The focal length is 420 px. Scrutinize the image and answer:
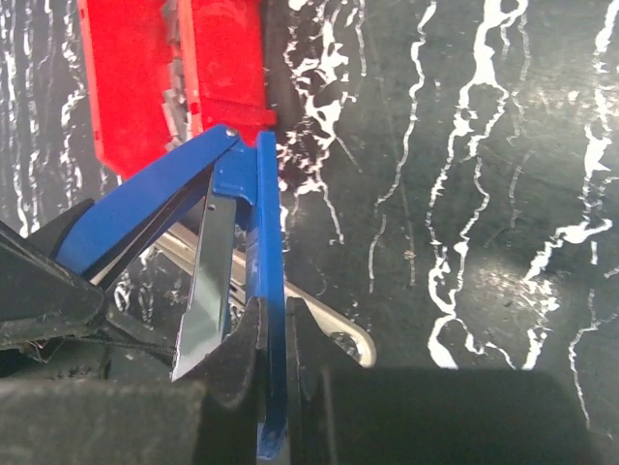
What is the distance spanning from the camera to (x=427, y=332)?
0.883ft

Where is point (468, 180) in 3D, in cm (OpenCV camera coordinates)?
(9.0, -2.9, 24.4)

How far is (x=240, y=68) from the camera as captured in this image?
0.286 metres

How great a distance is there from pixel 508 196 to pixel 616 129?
0.055 m

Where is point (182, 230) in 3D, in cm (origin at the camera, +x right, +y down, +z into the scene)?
(-11.7, -0.2, 37.8)

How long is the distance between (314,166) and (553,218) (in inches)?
5.90

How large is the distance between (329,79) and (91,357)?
0.222m

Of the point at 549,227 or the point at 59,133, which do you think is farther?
the point at 59,133

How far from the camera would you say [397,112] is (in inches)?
10.30

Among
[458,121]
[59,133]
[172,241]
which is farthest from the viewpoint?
[59,133]

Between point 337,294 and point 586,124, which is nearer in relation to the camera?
point 586,124

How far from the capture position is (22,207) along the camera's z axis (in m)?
0.583

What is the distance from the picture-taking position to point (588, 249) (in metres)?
0.217

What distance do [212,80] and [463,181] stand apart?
16.3 cm

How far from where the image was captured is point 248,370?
0.280ft

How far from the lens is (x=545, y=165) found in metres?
0.222

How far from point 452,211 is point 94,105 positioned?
0.268 metres

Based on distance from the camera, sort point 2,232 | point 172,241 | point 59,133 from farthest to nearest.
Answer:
point 59,133 > point 172,241 > point 2,232

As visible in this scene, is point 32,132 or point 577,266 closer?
point 577,266

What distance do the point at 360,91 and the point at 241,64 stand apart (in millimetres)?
84

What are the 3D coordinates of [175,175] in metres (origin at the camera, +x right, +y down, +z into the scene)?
(-0.053, -0.022, 0.162)

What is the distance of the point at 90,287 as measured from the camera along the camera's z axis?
126mm

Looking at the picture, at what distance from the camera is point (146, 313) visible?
17.35 inches
